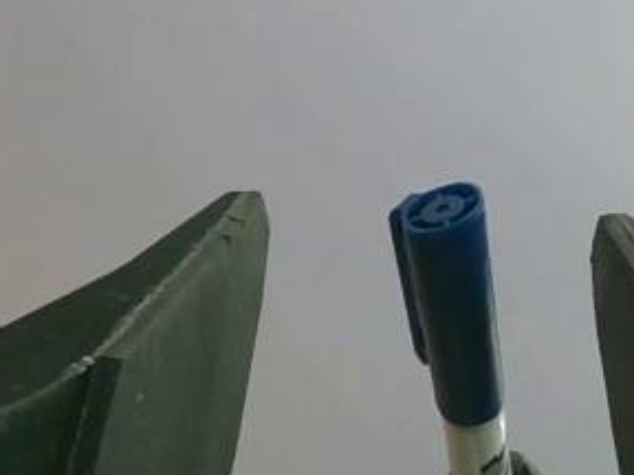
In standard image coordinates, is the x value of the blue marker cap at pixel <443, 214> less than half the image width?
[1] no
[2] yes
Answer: [1] no
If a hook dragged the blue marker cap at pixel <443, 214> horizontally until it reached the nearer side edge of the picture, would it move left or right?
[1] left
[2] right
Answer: [2] right
